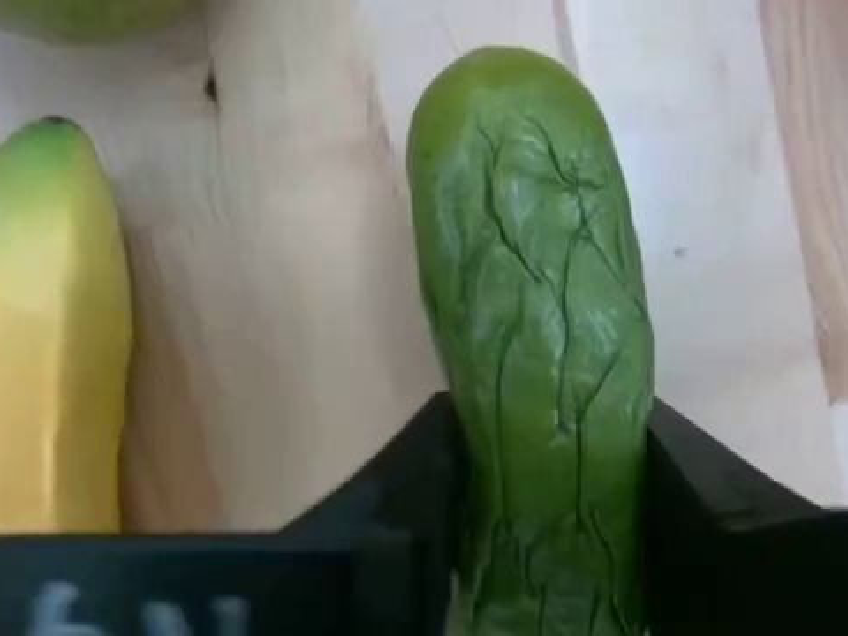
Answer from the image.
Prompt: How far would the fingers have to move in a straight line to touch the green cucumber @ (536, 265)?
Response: 3.8 cm

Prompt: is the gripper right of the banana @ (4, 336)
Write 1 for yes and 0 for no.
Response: 1

